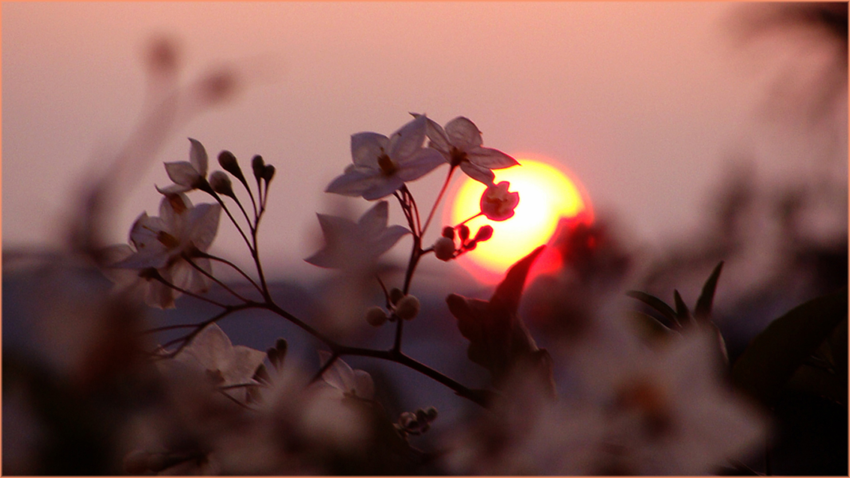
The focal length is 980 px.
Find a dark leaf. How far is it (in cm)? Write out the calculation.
Pixel: (498, 325)
Opposite edges: (498, 384), (517, 262)
Size in pixels = √((517 - 498)² + (384 - 262)²) = 123 px
True size ≈ 2.4 cm
Depth = focal length · true size / size in pixels = 980 · 2.4 / 123 = 19.1 cm
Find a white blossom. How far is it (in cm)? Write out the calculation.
Pixel: (386, 162)
Opposite edges: (326, 191), (424, 141)
Size in pixels = √((424 - 326)² + (191 - 141)²) = 110 px
True size ≈ 2.4 cm
Depth = focal length · true size / size in pixels = 980 · 2.4 / 110 = 21.4 cm
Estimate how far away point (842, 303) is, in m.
0.176
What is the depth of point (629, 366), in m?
0.147
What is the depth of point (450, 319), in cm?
19.5
